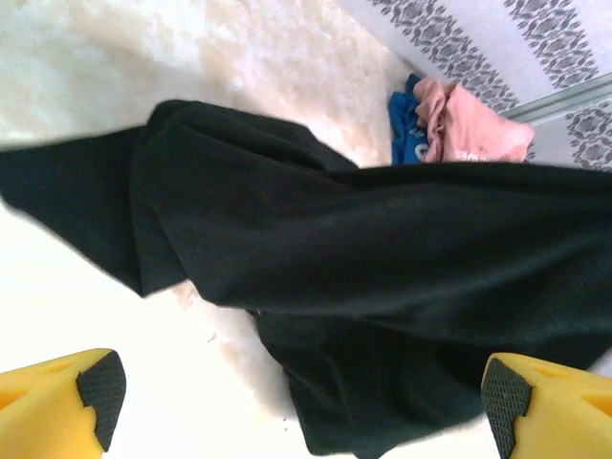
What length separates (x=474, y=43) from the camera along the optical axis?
0.623 meters

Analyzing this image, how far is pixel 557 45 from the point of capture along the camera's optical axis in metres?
0.625

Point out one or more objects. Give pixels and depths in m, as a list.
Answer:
- black shirt [363,288]: 0.194 m
- pink t-shirt [473,134]: 0.578 m

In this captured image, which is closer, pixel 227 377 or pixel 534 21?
pixel 227 377

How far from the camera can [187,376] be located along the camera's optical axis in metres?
0.291

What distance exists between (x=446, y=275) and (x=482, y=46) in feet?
1.994

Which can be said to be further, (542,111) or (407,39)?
(542,111)

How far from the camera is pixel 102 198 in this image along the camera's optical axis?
10.30 inches

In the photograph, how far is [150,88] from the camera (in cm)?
31.2

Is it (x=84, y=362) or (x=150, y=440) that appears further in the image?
(x=150, y=440)

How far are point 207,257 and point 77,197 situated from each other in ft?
0.344

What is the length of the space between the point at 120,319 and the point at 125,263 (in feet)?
0.131

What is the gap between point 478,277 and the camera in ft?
0.570

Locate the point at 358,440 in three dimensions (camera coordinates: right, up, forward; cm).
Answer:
(4.0, -14.2, 25.6)

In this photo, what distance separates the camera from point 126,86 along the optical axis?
298 millimetres

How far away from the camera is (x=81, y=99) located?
27.2 centimetres

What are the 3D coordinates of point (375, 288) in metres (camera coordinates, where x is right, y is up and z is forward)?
(0.038, -0.028, 0.191)

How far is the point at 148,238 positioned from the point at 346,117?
335 millimetres
